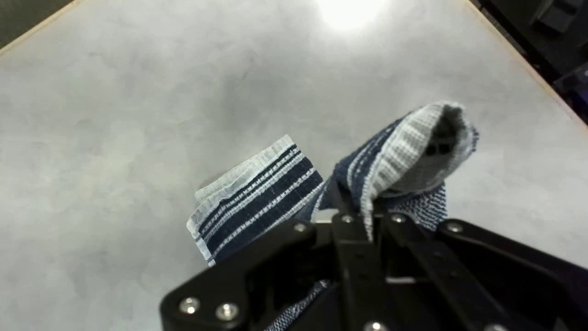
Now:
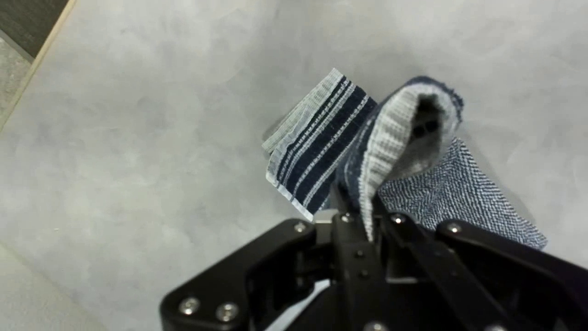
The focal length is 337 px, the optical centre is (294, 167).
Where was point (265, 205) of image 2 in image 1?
[177, 267]
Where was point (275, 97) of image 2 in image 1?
[223, 149]
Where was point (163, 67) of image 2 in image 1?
[118, 95]
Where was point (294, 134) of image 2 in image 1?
[232, 190]
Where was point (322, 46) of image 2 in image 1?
[281, 113]
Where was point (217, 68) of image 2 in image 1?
[172, 109]
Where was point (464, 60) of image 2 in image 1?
hidden
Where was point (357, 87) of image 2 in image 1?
[305, 158]
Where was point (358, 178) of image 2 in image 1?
moved
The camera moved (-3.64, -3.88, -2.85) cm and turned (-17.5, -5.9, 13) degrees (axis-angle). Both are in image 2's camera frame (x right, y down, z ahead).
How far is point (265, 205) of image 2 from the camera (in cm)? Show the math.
Same point in image 1: (177, 267)
Lens distortion: small
With the camera's turn undone = (177, 267) rotated by (17.5, 5.9, -13) degrees = (232, 179)
Shift in x = 232 - 265 = -33 px
Pixels from centre = 232 - 294 = -62 px
Depth = (focal length * move right - pixels from centre * move ahead) / shift = (337 * (-3.64) - (-62) * (-2.85)) / (-33) = (-1226.68 - 176.7) / (-33) = -1403.38 / (-33) = 42.5 cm
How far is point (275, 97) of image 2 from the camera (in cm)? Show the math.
Same point in image 1: (223, 149)
Lens distortion: small
With the camera's turn undone = (223, 149) rotated by (17.5, 5.9, -13) degrees = (241, 56)
Shift in y = 56 - 97 = -41 px
Pixels from centre = 56 - 167 = -111 px
Depth = (focal length * move down - pixels from centre * move ahead) / shift = (337 * (-3.88) - (-111) * (-2.85)) / (-41) = (-1307.56 - 316.35) / (-41) = -1623.91 / (-41) = 39.6 cm
